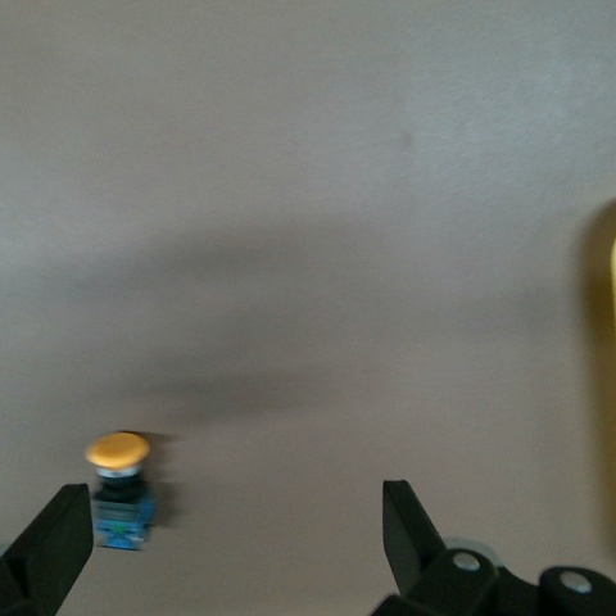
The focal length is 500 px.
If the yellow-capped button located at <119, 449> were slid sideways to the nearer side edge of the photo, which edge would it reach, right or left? Left
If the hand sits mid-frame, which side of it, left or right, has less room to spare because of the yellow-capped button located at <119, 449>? Left
